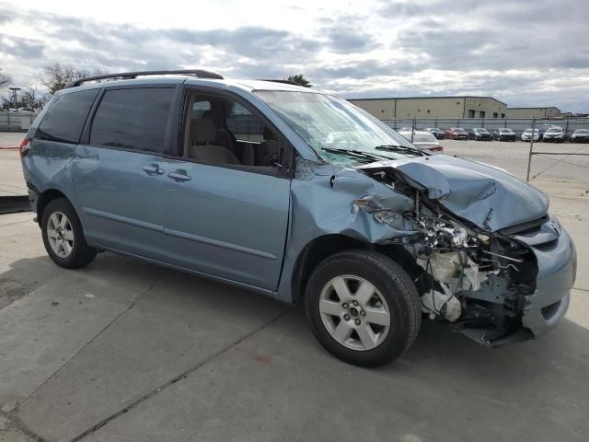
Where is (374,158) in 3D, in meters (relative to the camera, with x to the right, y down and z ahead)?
(0.58, -0.45, 3.58)

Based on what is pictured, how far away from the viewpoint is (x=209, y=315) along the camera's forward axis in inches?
157

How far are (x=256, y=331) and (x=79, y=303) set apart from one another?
159 centimetres

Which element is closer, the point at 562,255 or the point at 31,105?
the point at 562,255

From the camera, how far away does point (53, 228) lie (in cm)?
494

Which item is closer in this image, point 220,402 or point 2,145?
point 220,402

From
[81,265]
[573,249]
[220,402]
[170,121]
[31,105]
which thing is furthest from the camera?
[31,105]

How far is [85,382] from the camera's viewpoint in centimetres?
296

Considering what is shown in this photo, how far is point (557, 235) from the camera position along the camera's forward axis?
130 inches

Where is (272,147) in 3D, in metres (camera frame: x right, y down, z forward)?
(-0.18, -0.61, 4.13)

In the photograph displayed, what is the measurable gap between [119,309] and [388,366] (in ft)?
7.30

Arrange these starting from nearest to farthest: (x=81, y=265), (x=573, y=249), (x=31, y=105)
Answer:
(x=573, y=249) → (x=81, y=265) → (x=31, y=105)

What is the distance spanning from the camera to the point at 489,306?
3035 mm

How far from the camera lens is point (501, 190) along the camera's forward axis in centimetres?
321

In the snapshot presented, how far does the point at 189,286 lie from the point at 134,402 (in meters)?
1.85

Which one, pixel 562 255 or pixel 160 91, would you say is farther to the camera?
pixel 160 91

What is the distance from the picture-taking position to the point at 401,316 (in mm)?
2943

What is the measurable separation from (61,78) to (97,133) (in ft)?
220

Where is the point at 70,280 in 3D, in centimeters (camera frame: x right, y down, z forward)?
(-213, 56, 467)

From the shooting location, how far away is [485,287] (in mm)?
2951

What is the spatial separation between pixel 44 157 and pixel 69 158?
17.1 inches

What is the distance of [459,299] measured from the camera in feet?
9.96

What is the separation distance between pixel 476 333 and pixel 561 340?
45.3 inches
